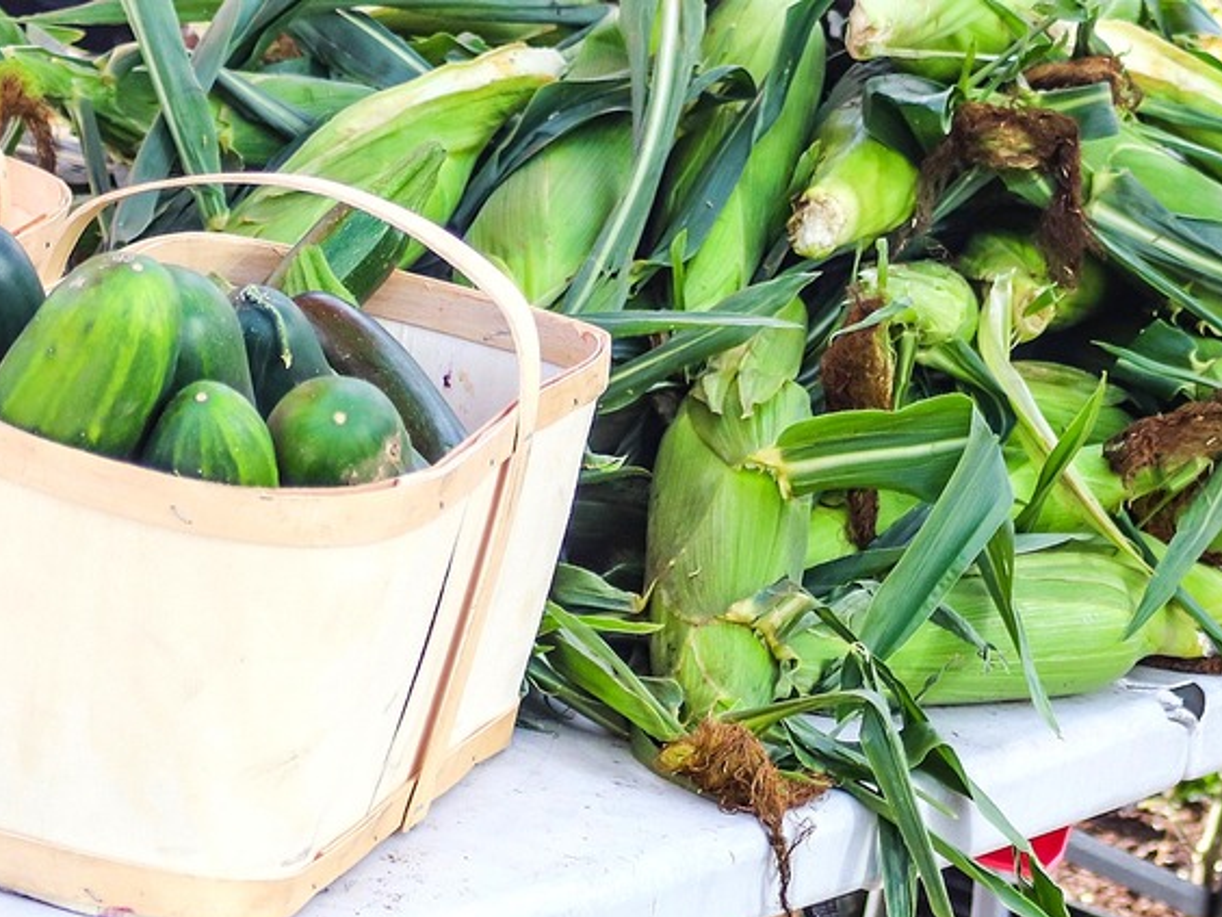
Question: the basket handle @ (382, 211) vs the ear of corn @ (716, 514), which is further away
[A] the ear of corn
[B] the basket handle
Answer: A

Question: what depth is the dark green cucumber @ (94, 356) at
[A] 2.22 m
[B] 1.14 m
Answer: B

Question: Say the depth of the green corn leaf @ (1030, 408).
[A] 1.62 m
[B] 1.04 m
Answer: A

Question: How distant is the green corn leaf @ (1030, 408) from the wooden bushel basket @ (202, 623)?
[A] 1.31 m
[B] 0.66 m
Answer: B

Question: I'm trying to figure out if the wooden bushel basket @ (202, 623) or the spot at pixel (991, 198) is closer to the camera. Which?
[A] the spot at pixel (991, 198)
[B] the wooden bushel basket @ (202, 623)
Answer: B

